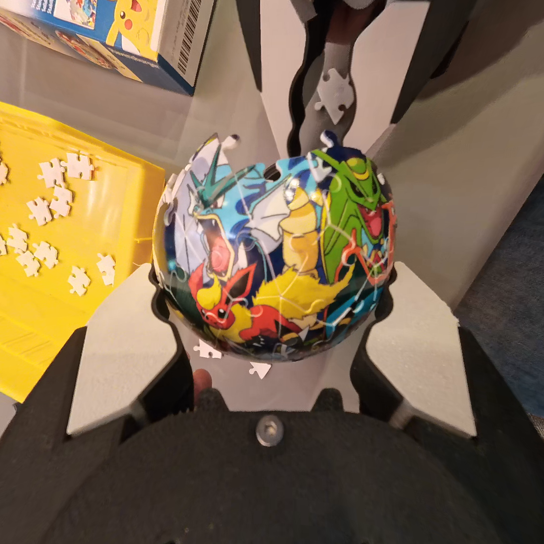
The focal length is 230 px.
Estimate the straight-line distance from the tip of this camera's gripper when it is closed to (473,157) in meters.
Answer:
0.17

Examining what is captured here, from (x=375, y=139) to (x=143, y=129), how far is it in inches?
8.67

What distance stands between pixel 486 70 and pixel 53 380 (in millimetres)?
284

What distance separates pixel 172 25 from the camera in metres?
0.16

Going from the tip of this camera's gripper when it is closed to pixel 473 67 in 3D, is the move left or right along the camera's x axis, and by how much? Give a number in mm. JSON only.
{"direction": "right", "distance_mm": 140}

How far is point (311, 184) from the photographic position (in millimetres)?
73

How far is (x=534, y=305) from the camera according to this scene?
192 millimetres

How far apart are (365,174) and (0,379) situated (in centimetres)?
31.1

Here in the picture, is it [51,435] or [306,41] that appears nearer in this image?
[51,435]

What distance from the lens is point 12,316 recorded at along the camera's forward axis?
0.825ft

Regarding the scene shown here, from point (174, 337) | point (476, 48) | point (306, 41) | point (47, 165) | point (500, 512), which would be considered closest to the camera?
point (500, 512)

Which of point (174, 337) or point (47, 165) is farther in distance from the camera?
point (47, 165)

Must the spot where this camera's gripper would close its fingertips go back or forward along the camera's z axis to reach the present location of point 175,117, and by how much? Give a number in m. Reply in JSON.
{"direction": "forward", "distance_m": 0.072}

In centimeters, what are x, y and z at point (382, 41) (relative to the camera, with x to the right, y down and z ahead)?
(4.6, -9.6, 9.4)

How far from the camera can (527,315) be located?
195 millimetres

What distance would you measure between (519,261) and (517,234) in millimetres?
24

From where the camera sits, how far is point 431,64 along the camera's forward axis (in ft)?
0.30

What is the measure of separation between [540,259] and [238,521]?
0.921 ft

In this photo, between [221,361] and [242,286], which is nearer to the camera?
[242,286]

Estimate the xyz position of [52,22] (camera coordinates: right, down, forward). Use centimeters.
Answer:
(-16.5, -18.7, 17.1)

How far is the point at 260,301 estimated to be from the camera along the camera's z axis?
0.259ft

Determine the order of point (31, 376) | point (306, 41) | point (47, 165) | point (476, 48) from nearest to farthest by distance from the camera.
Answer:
point (306, 41) < point (476, 48) < point (31, 376) < point (47, 165)

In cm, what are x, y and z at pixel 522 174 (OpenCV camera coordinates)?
(17.9, -6.9, 16.3)

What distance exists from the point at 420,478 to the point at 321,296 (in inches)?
1.93

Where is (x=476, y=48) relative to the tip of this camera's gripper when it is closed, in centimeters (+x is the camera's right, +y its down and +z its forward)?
(14.0, -14.3, 1.3)

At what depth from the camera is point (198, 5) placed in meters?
0.17

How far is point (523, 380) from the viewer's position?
203 millimetres
